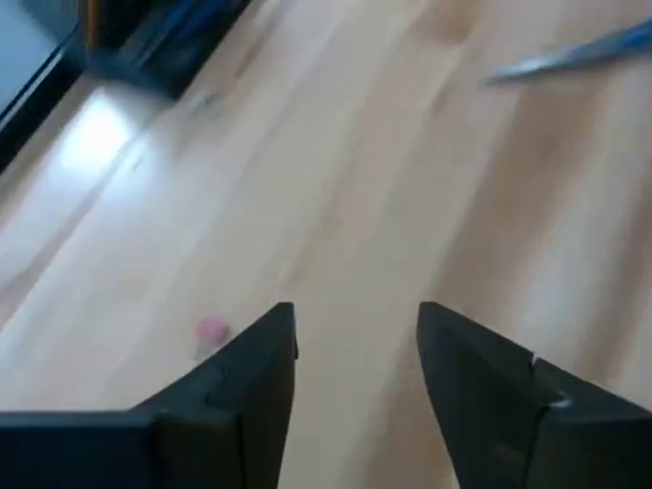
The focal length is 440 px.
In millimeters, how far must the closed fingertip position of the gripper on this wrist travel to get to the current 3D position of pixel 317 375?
117

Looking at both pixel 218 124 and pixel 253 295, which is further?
pixel 218 124

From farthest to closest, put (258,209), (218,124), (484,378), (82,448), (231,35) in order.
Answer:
(231,35), (218,124), (258,209), (484,378), (82,448)

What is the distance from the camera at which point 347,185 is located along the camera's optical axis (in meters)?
0.26

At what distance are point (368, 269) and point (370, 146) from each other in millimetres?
78

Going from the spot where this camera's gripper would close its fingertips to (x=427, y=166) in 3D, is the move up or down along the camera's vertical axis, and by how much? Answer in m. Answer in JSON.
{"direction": "up", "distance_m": 0.064}

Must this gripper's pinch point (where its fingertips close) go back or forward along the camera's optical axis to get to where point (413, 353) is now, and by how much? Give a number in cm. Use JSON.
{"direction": "forward", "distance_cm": 10.1}

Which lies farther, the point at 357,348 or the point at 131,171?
the point at 131,171

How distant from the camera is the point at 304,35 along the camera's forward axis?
0.31 m

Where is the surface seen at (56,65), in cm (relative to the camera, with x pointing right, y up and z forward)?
(-21.2, 14.0, 34.3)

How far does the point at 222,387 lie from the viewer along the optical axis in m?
0.06

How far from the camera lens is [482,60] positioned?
26.8 cm

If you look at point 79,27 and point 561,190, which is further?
point 79,27

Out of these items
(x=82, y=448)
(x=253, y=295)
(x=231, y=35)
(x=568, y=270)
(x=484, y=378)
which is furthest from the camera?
(x=231, y=35)

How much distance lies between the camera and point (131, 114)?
0.32m

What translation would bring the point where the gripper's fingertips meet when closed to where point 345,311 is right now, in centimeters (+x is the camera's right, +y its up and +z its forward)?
(0.0, -1.4, 11.7)

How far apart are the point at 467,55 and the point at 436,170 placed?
0.277 feet

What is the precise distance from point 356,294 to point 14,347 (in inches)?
8.30

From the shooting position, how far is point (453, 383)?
85 millimetres

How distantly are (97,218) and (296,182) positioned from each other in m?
0.14

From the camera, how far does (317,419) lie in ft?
0.68

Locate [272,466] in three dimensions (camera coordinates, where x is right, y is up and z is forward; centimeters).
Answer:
(-0.9, -3.9, 7.7)

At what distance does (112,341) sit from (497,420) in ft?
0.78

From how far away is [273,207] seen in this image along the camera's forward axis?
0.858 ft

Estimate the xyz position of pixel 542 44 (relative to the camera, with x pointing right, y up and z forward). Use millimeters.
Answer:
(130, 120, 262)

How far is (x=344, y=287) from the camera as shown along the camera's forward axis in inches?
9.12

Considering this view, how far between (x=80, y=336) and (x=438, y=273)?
20.7 cm
